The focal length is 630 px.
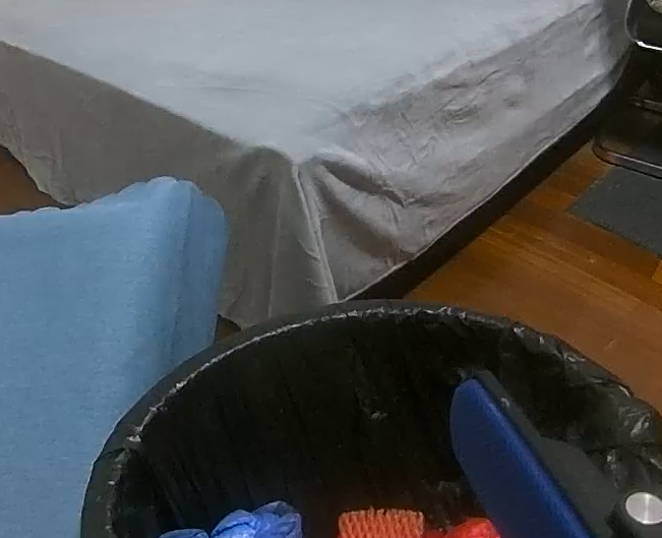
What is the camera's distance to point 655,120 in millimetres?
1841

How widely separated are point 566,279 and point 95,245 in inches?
41.29

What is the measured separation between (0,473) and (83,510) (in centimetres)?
8.0

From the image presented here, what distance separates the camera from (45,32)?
56.14 inches

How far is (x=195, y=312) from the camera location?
0.578 m

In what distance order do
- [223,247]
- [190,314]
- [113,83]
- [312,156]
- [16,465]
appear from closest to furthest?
[16,465]
[190,314]
[223,247]
[312,156]
[113,83]

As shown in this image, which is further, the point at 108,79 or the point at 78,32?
the point at 78,32

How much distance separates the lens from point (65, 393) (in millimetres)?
419

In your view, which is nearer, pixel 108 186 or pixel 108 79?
pixel 108 79

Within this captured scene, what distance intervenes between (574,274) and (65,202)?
1316mm

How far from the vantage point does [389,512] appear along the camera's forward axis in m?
0.459

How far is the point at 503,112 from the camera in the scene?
4.191ft

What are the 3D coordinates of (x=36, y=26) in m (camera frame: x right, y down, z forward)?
(-0.788, -0.658, 1.470)

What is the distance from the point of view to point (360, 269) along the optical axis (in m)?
1.065

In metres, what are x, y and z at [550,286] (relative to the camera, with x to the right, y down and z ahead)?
(0.477, 0.045, 1.293)

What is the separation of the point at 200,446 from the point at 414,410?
165 mm

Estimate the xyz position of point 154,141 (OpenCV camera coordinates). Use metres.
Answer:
(-0.322, -0.232, 1.095)

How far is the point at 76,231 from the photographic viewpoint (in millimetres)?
591

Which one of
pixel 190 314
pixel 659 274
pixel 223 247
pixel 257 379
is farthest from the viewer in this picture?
pixel 659 274

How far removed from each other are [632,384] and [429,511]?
768 millimetres

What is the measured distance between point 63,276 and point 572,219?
50.24 inches

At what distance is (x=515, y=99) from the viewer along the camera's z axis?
1303 millimetres

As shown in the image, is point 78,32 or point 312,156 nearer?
point 312,156
